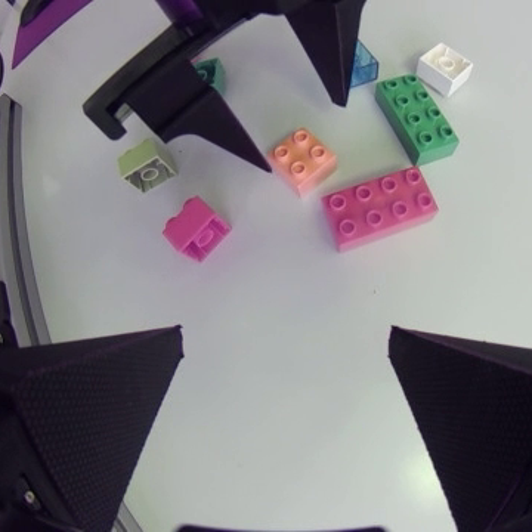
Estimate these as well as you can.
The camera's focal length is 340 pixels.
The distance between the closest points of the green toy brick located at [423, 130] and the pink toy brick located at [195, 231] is 0.12m.
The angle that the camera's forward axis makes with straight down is 17°.
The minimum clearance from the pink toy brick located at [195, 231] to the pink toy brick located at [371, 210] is 0.06m.
